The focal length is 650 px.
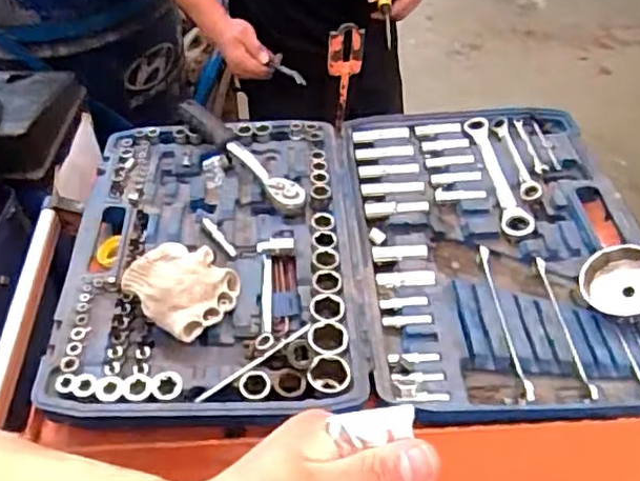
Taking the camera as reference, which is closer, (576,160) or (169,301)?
(169,301)

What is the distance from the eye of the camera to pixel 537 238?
2.563 feet

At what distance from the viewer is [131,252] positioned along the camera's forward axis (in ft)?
2.565

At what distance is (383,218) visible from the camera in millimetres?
834

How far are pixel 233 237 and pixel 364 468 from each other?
20.39 inches

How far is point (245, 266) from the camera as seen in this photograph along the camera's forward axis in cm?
77.7

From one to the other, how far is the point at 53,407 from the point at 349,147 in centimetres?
52.1

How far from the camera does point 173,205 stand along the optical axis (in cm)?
85.2

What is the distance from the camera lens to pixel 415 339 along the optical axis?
699mm

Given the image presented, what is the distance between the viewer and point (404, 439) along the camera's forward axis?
0.346 meters

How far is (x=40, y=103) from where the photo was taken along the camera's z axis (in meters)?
1.223

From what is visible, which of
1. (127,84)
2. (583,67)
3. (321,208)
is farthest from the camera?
(583,67)

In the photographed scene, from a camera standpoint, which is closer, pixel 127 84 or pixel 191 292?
pixel 191 292

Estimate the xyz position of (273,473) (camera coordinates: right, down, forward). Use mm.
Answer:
(-24, 119, 343)

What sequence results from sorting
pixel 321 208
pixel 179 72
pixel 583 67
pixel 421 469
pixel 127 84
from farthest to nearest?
1. pixel 583 67
2. pixel 179 72
3. pixel 127 84
4. pixel 321 208
5. pixel 421 469

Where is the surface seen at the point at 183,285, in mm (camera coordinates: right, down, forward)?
(-143, 47, 678)

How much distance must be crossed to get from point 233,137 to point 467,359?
1.430ft

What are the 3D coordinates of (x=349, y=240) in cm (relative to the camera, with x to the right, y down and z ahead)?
(3.4, -0.1, 78.4)

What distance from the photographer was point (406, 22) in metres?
2.805

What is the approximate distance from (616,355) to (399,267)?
0.234 metres

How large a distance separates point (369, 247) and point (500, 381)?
21.0cm

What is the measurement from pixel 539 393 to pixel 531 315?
3.24 inches

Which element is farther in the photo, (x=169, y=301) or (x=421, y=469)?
(x=169, y=301)
